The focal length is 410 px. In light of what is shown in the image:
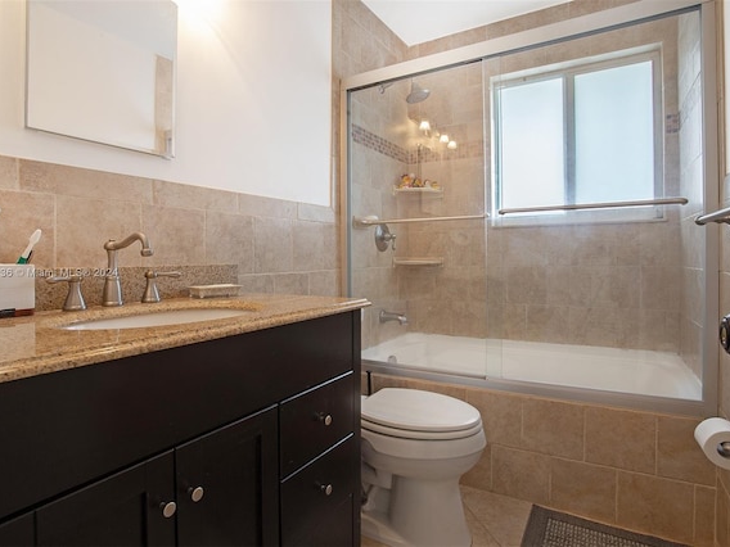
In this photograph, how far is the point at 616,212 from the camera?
2135 millimetres

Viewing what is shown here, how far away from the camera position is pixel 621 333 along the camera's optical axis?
214cm

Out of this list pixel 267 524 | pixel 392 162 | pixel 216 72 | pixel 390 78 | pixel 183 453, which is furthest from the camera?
pixel 392 162

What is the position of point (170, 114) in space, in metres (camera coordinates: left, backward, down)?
(0.63, -1.34, -0.52)

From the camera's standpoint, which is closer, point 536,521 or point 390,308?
point 536,521

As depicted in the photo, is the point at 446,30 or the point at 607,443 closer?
the point at 607,443

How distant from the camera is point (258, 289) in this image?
1.69 meters

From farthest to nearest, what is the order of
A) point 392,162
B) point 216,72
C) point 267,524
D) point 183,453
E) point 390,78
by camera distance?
point 392,162 > point 390,78 > point 216,72 > point 267,524 > point 183,453

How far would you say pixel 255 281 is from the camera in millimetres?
1672

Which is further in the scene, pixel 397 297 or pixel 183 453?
pixel 397 297

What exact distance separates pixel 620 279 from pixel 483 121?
44.3 inches

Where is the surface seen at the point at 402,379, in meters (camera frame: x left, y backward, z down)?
(-0.19, -2.09, 0.54)

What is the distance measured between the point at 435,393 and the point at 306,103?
1.49 m

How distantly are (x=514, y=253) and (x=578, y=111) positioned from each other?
86 cm

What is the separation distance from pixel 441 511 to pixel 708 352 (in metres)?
1.13

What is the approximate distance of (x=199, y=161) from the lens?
145 cm

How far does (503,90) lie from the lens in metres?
2.17

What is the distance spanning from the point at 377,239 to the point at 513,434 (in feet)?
4.29

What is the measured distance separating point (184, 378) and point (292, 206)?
1240mm

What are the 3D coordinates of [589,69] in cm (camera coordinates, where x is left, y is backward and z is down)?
(-117, -214, -106)

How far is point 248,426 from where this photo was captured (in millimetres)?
854

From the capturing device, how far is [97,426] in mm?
610

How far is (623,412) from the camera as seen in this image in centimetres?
160
